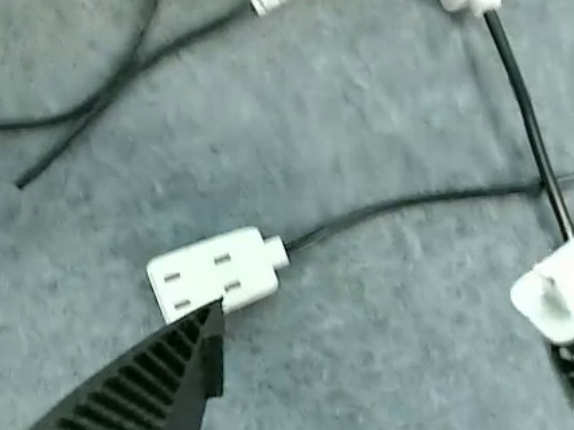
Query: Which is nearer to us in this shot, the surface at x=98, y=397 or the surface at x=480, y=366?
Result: surface at x=98, y=397
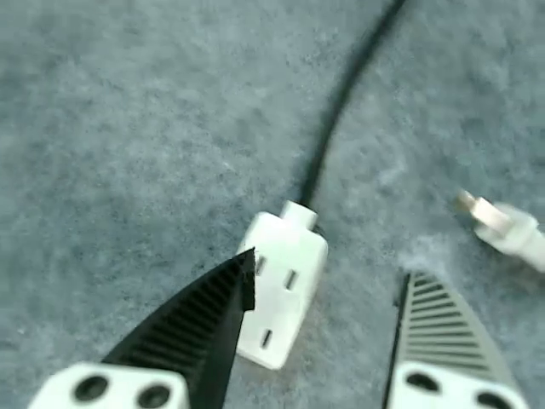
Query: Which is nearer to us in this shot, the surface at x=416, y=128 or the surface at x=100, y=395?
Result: surface at x=100, y=395
